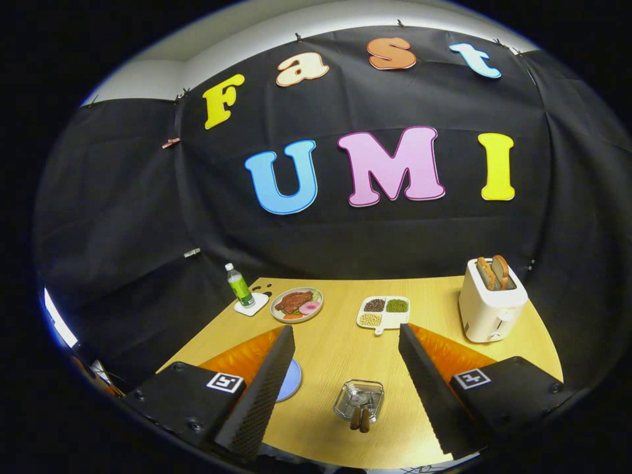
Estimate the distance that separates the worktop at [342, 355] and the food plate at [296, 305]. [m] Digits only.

0.308

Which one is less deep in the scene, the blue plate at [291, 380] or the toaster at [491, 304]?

toaster

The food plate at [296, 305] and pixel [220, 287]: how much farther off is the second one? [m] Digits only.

0.453

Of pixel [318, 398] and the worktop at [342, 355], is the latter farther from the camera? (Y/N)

Y

